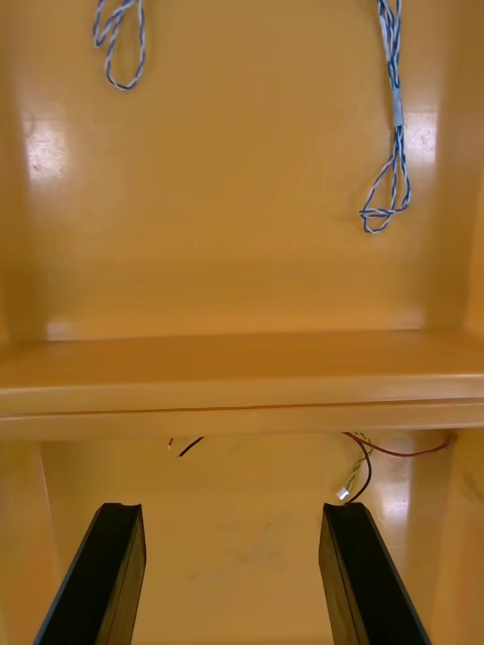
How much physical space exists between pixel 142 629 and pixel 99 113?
386 mm

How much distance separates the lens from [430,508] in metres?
0.301

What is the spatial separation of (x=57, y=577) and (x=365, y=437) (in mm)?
260

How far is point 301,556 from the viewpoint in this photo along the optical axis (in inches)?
12.16

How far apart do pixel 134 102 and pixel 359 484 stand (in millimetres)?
296

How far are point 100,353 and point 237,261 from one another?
102 millimetres

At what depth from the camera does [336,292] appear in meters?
0.257

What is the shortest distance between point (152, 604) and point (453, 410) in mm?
278

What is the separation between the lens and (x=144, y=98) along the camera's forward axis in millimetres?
226

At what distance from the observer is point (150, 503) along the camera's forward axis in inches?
11.55

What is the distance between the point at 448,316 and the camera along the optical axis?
26.3 cm

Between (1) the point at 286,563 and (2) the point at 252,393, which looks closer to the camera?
(2) the point at 252,393

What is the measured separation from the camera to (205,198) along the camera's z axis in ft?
0.788

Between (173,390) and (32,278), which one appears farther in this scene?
(32,278)

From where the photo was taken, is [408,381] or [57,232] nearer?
[408,381]

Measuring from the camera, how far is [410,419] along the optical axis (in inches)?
8.27

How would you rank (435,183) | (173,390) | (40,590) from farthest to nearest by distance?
(40,590) → (435,183) → (173,390)

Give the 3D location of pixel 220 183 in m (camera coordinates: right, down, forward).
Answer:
(-0.008, -0.083, 0.238)

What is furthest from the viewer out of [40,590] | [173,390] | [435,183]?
[40,590]

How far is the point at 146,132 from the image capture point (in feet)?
0.755

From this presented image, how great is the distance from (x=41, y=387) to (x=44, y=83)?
0.560ft

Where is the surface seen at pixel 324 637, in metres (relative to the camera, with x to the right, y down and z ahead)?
(0.076, 0.264, 0.329)

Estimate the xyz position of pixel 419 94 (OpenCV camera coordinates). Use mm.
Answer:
(108, -133, 229)
